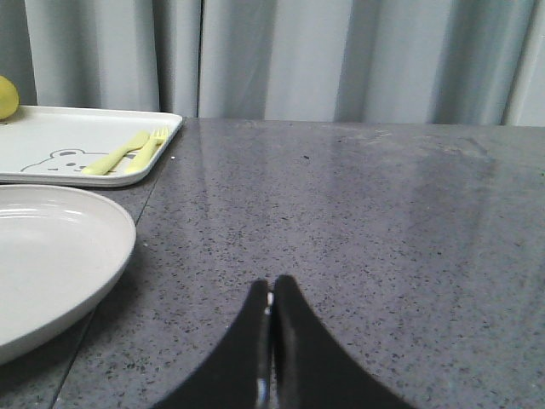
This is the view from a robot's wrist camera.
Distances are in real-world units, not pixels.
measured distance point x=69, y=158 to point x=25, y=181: 3 in
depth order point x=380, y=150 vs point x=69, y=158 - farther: Point x=380, y=150
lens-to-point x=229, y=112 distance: 28 in
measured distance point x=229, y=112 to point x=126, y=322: 20 in
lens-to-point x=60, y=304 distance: 10 in
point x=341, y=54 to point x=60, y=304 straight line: 22 in
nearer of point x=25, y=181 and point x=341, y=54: Point x=25, y=181
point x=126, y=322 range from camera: 9 in
